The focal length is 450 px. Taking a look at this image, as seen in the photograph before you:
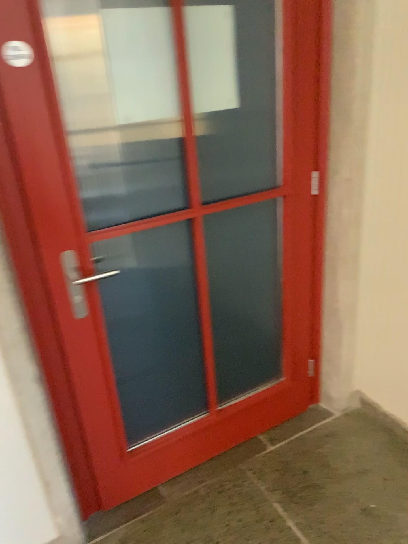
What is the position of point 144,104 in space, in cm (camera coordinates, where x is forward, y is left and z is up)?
(136, 18, 49)

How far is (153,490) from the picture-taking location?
1.81 meters

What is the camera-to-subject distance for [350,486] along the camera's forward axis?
1.75 m

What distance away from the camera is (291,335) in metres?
1.99

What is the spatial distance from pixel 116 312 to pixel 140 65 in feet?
2.56

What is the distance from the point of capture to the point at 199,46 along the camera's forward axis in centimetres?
139

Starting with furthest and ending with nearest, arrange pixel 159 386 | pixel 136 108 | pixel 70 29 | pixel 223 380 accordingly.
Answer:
1. pixel 223 380
2. pixel 159 386
3. pixel 136 108
4. pixel 70 29

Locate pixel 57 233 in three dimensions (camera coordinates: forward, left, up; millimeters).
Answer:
(1299, 420, 93)

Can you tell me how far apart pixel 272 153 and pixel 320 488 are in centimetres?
130

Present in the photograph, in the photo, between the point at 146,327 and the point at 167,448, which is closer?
the point at 146,327

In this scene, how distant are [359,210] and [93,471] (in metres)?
1.44

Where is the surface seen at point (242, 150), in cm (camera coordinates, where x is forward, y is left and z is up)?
(159, -14, 41)

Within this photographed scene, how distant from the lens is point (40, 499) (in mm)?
1482

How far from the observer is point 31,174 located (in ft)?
4.02

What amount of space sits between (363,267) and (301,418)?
77cm

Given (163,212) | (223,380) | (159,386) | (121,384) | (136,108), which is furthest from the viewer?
(223,380)

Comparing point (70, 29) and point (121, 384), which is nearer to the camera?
point (70, 29)

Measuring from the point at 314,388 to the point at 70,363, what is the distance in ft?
3.97

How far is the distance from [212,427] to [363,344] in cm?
77

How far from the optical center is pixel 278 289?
1.90 m

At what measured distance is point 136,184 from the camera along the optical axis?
4.65 ft

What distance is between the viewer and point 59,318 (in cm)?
140

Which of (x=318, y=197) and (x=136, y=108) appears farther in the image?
(x=318, y=197)
